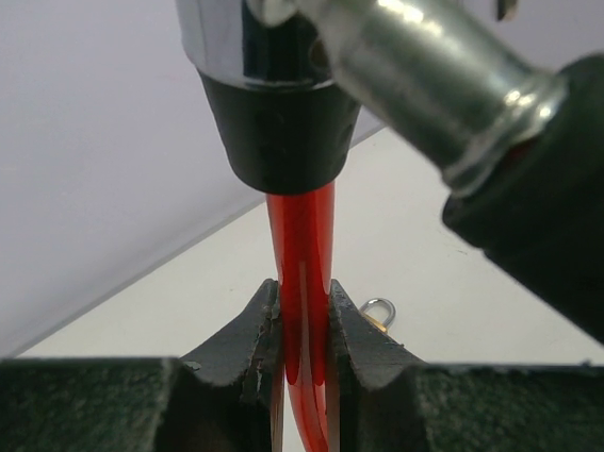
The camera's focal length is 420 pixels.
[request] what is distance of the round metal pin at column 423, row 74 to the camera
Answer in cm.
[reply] 4.7 centimetres
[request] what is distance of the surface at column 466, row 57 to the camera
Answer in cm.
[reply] 4.6 centimetres
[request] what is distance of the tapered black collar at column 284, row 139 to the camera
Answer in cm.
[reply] 7.5 centimetres
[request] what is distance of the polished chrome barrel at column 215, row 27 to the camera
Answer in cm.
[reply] 6.3 centimetres
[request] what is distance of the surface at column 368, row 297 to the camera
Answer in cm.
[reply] 48.4 centimetres
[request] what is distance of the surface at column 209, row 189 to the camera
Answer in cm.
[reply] 63.3 centimetres
